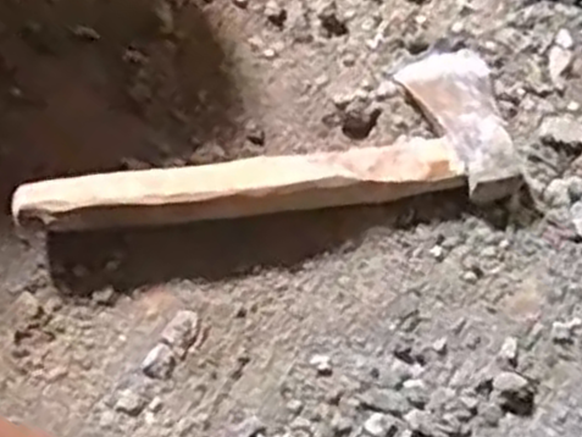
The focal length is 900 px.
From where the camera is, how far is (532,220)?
20.46 inches

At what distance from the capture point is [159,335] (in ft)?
1.654

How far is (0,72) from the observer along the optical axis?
0.580 metres

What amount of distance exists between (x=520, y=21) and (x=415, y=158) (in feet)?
0.446

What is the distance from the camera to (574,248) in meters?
0.508

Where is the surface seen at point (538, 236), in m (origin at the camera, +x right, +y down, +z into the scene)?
(0.146, 0.011, 0.514)

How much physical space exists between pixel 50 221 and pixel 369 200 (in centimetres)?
17.3

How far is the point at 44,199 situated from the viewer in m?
0.495

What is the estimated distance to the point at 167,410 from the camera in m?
0.488

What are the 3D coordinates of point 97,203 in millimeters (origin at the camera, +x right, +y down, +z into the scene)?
(-101, -7, 494)

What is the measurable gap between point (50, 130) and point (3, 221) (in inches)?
2.61

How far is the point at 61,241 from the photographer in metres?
0.524

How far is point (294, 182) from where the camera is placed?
19.75 inches

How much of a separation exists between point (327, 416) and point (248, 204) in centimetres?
12.4

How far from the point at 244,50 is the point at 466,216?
0.584ft

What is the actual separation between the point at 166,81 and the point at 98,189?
4.27 inches

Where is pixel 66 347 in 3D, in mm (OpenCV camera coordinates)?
(-121, 72, 506)

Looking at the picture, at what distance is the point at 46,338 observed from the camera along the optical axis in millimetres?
509
